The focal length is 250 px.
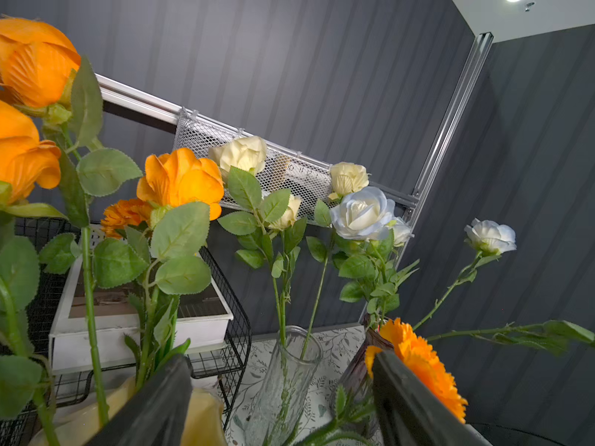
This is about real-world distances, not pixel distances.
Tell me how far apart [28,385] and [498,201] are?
35.46 inches

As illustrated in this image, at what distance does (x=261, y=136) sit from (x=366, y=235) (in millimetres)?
306

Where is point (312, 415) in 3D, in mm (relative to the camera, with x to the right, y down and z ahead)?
(27, 365, 511)

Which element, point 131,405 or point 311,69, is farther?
point 311,69

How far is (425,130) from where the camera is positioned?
0.76m

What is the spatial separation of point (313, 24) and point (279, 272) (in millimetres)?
451

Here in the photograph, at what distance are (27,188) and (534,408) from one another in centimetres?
95.3

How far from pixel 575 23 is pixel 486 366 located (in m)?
0.78

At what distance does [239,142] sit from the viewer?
0.31m

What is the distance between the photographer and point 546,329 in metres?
0.35

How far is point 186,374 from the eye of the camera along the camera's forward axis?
0.09 m

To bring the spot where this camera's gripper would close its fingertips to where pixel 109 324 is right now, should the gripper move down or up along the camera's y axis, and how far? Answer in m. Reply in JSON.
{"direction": "down", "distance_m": 0.042}

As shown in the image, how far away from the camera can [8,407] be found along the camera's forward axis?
12.6cm

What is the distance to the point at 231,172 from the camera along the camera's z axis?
12.03 inches

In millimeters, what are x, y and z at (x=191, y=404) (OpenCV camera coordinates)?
(-99, 157, 224)

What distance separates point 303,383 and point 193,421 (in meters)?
0.21

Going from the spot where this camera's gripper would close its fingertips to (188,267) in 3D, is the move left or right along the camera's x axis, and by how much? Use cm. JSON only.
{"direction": "left", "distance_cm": 8.2}

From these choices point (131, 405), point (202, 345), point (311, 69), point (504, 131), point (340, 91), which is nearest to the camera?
point (131, 405)

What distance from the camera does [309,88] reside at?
0.53m

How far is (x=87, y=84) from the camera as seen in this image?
6.83 inches

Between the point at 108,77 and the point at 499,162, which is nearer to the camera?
the point at 108,77

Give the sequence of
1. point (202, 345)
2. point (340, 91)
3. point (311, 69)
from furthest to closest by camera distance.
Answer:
point (340, 91)
point (311, 69)
point (202, 345)

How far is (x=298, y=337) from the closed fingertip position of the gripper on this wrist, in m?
0.35

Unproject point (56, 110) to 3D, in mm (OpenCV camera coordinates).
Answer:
(-176, -77, 168)

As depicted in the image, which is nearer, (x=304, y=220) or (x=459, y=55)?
(x=304, y=220)

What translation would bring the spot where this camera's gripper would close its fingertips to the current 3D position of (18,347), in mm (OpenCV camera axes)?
(-165, 22, 46)

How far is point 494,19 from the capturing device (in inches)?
26.30
